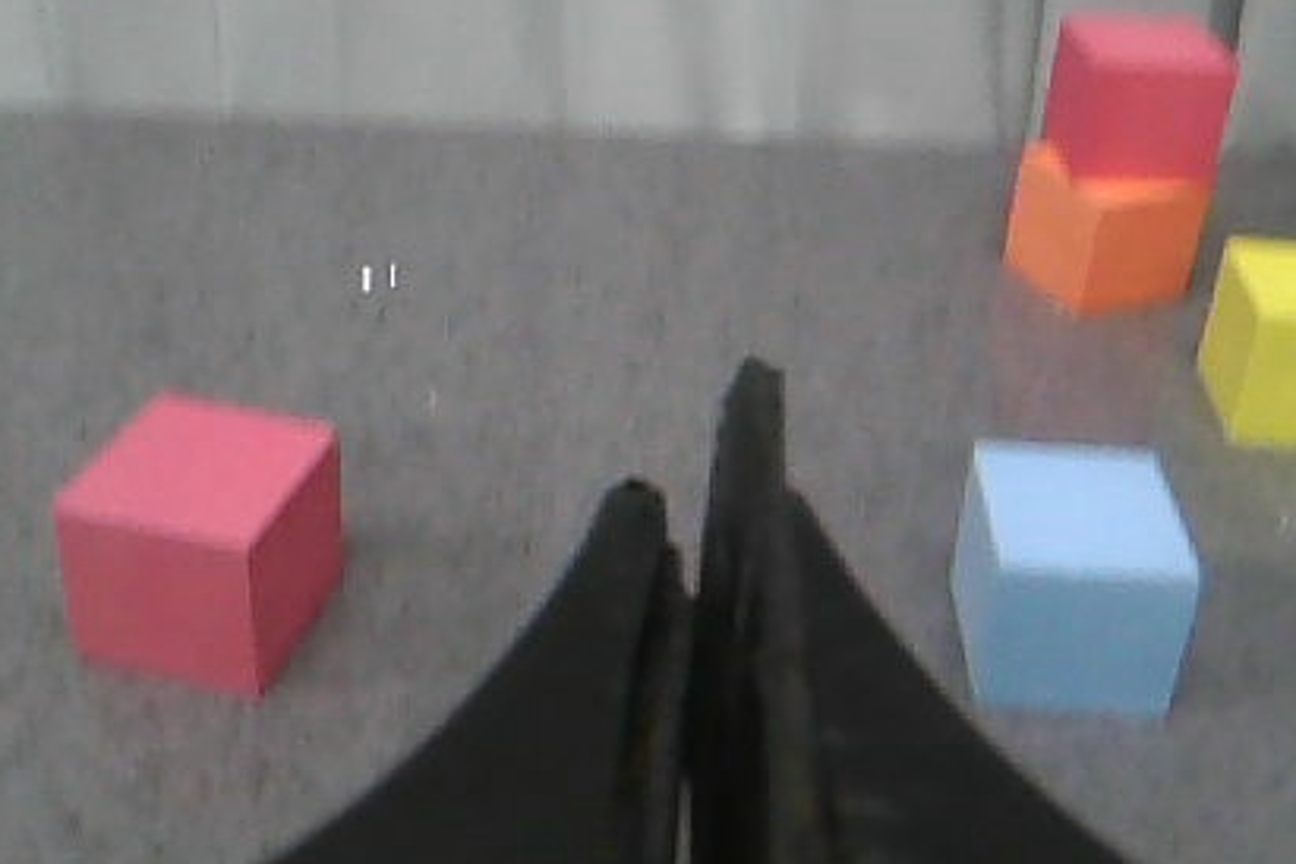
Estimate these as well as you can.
Side to side, the width of the pink-red cube at x=197, y=528 is about 0.091 metres.
The distance from the camera to the pink-red cube at x=197, y=528 is 0.440 metres.
